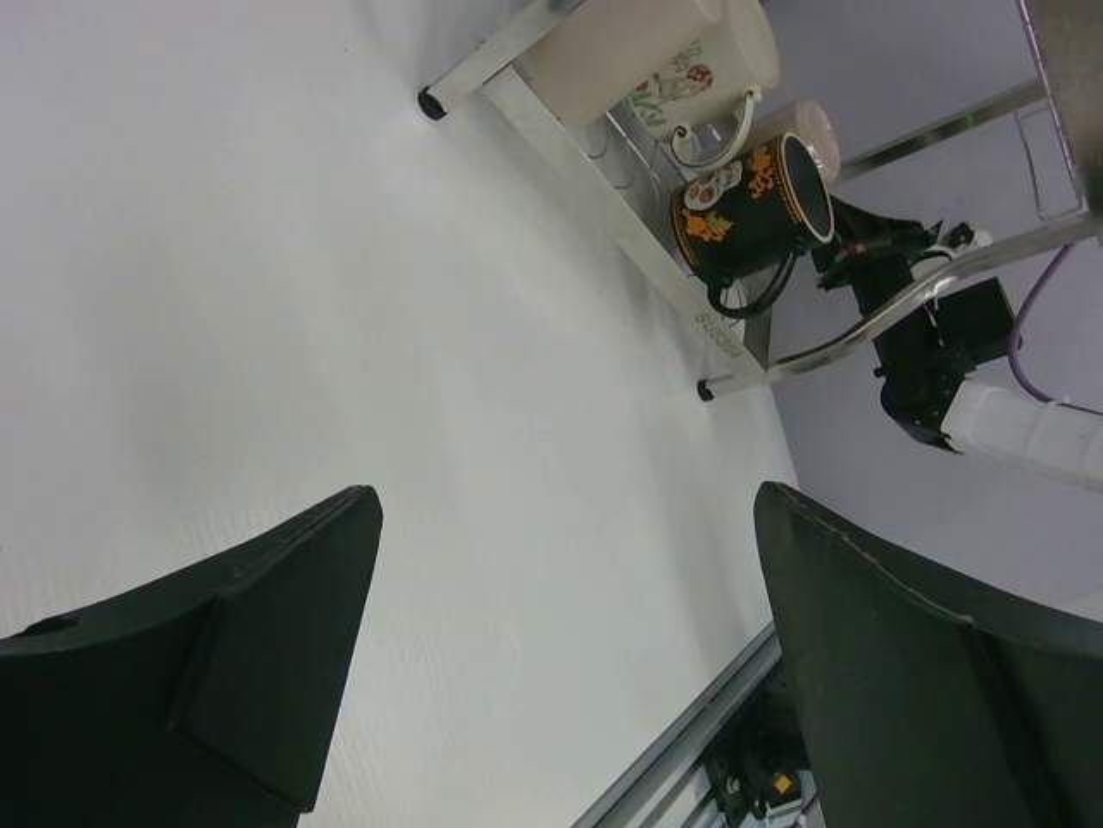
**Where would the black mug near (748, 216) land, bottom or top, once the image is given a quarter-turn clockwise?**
bottom

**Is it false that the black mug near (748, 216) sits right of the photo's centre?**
no

